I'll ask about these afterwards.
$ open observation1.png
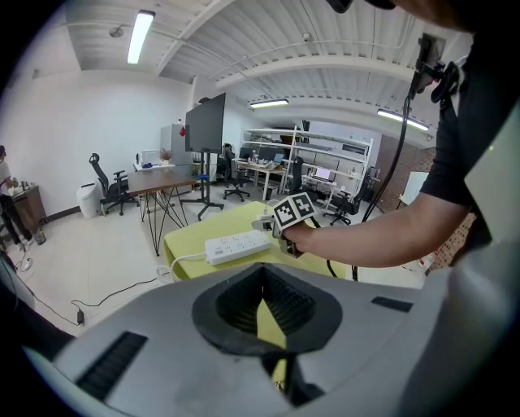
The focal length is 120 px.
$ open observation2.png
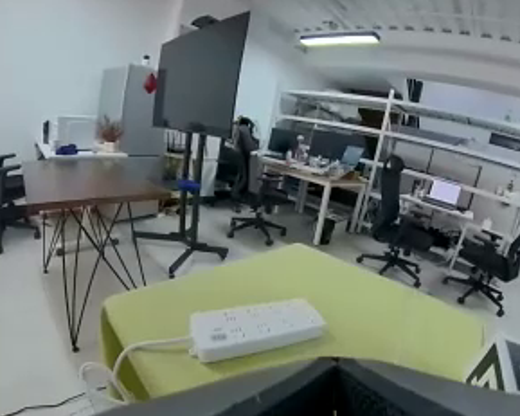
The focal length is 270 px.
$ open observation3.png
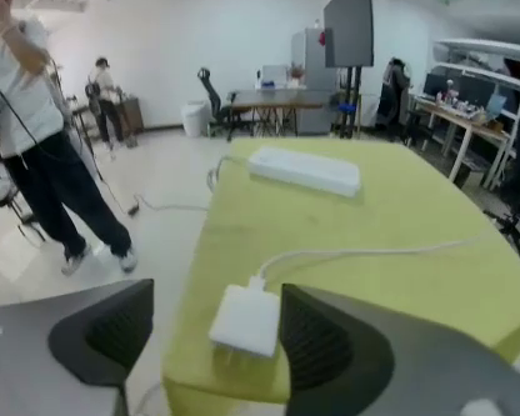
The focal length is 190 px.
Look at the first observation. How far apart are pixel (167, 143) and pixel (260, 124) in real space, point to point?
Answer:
about 3.7 m
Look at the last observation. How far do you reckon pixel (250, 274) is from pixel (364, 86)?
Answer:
about 3.6 m
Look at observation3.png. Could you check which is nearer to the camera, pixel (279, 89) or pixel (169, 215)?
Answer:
pixel (169, 215)
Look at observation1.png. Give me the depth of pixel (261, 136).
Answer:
about 4.3 m
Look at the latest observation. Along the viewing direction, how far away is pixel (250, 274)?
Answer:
about 0.2 m
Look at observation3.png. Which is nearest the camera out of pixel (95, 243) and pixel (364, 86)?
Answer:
pixel (95, 243)
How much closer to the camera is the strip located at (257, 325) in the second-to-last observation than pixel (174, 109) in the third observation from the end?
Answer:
1.6 m
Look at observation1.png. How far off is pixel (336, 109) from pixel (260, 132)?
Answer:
about 2.5 m
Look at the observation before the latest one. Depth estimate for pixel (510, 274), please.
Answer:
about 1.7 m
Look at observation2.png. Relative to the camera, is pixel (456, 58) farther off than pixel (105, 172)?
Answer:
yes
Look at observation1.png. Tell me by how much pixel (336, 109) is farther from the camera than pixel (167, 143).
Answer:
about 0.5 m
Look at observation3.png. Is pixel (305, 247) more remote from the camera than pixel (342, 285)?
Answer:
yes
